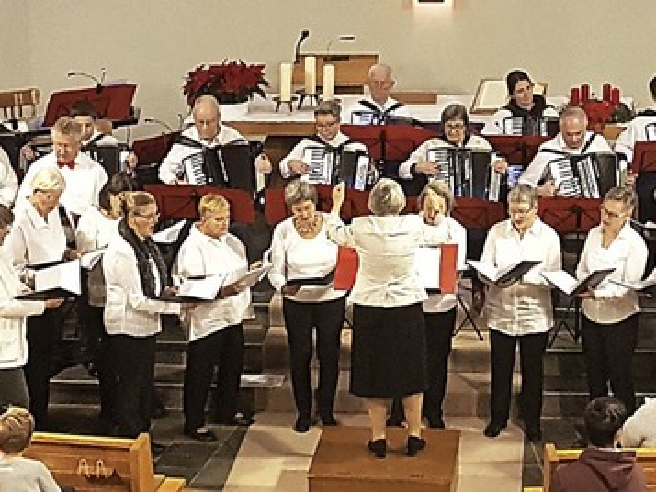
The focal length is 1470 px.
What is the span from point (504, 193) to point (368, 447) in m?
2.80

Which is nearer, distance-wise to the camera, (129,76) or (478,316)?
(478,316)

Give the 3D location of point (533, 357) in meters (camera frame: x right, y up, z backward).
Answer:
(1.08, -0.58, -7.66)

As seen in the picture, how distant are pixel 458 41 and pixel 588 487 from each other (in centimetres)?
935

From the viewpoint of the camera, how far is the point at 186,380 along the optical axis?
25.5 ft

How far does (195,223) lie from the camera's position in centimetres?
772

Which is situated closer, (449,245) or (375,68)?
(449,245)

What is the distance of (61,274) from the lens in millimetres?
6991

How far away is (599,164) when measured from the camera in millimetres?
8693

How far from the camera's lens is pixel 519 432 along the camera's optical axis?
7.92 meters

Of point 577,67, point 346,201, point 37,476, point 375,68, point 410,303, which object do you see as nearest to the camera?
point 37,476

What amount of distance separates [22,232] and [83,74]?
698cm

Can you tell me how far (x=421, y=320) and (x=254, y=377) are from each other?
6.32 ft

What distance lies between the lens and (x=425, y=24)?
1398 cm

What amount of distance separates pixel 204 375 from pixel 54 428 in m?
0.92

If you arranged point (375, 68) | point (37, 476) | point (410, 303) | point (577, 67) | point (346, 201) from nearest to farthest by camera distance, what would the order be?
point (37, 476)
point (410, 303)
point (346, 201)
point (375, 68)
point (577, 67)

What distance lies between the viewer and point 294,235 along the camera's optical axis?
25.2 feet

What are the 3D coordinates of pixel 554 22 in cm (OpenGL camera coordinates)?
(214, 211, -1384)

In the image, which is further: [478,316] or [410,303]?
[478,316]

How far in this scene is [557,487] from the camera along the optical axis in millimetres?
5105

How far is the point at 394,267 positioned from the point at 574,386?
2.13 metres

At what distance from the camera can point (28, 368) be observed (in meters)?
7.74

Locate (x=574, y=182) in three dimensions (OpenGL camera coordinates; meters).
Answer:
(1.45, 0.37, -8.64)
